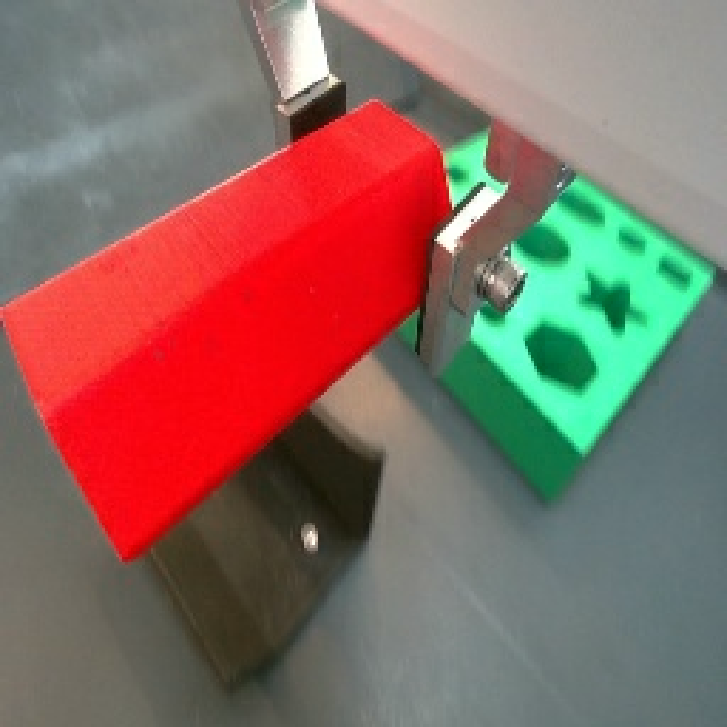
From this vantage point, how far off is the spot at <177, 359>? 99 millimetres
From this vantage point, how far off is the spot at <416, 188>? 130 millimetres
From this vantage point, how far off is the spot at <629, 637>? 264 millimetres
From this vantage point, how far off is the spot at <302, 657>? 241 millimetres
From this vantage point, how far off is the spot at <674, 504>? 315 millimetres
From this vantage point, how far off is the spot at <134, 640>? 237 millimetres
